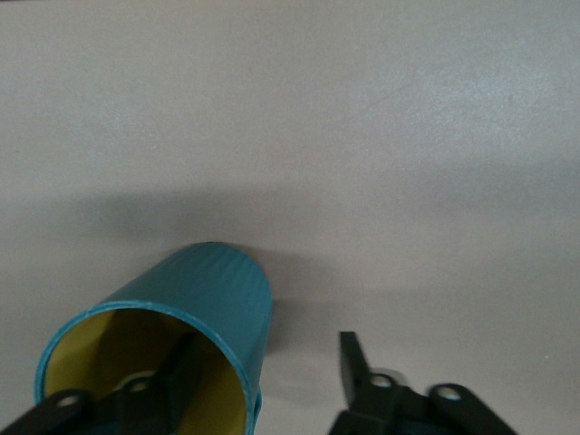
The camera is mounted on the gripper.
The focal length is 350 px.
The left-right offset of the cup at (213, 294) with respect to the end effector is 2.3 centimetres to the left.
